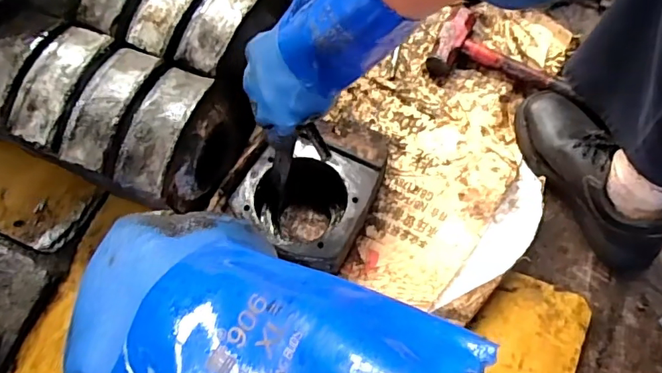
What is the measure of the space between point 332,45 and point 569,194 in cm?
45.3

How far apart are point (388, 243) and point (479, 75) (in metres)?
0.303

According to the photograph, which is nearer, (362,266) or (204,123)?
(204,123)

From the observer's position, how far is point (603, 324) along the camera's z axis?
2.107 ft

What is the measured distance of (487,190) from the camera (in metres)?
0.681

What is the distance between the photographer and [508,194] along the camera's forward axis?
70.1 cm

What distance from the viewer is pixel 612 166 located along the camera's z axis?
601 mm

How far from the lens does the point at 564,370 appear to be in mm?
619

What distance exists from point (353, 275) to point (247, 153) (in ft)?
0.714

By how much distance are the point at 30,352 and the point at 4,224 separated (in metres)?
0.183

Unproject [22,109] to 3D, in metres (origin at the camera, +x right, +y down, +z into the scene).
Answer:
(-0.353, -0.088, 0.563)

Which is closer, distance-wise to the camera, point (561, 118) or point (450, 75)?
point (561, 118)

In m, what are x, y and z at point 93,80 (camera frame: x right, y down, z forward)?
(-0.273, -0.121, 0.565)

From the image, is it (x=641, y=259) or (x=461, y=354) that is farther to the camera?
(x=641, y=259)

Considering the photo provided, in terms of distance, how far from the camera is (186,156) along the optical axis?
1.832 feet

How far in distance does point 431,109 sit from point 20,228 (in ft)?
1.989

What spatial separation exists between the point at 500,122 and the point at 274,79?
41.7 cm

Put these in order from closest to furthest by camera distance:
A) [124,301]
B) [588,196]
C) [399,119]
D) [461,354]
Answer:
[461,354], [124,301], [588,196], [399,119]

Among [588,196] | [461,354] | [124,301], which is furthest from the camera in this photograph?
[588,196]

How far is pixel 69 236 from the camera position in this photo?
681 millimetres

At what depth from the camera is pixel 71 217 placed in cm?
69.3

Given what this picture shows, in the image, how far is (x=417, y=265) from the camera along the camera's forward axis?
0.652 meters

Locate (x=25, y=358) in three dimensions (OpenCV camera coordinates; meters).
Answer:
(-0.386, 0.218, 0.623)
